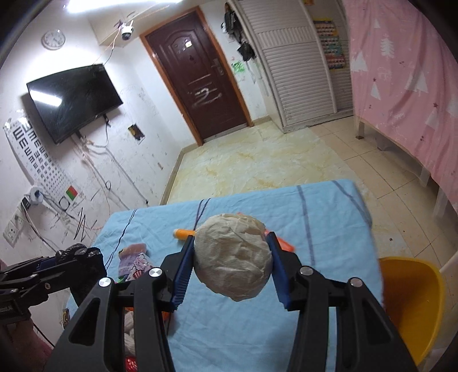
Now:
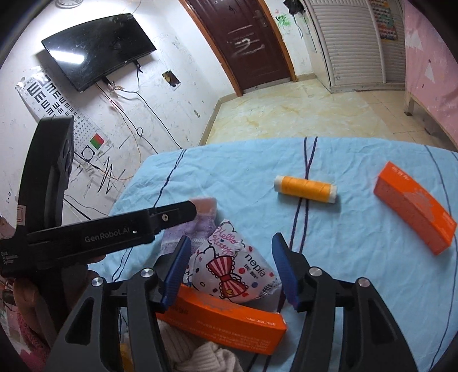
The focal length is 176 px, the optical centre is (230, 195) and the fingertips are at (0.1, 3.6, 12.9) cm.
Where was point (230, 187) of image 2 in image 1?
[155, 237]
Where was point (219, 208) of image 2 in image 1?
[149, 249]
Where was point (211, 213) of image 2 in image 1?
[141, 252]
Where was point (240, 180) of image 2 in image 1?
[161, 232]
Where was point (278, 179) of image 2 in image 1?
[174, 231]
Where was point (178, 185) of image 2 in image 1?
[129, 236]
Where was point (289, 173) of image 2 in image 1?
[185, 227]
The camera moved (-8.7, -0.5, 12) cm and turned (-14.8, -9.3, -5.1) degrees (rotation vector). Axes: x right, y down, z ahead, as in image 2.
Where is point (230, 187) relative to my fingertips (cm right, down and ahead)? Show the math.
In image 1: (155, 237)
Lens distortion: too large to triangulate
Depth ≈ 19.7 cm
Right of the camera = (x - centre x) * depth / focal length = (230 - 230) * 19.7 / 176 = 0.0 cm
Down from the camera = (y - centre y) * depth / focal length = (187 - 195) * 19.7 / 176 = -0.9 cm
From the fingertips = (right, down, depth) - fingertips = (0.0, -0.9, 19.7) - (0.1, 3.6, 12.9) = (-0.1, -4.5, 6.8) cm
Between the fingers? no
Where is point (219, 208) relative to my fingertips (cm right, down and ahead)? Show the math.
In image 1: (149, 249)
Lens distortion: too large to triangulate
Depth ≈ 18.6 cm
Right of the camera = (x - centre x) * depth / focal length = (219 - 230) * 18.6 / 176 = -1.2 cm
Down from the camera = (y - centre y) * depth / focal length = (208 - 195) * 18.6 / 176 = 1.4 cm
From the fingertips = (right, down, depth) - fingertips = (-1.2, 1.4, 18.6) - (0.1, 3.6, 12.9) = (-1.3, -2.2, 5.7) cm
Between the fingers? no
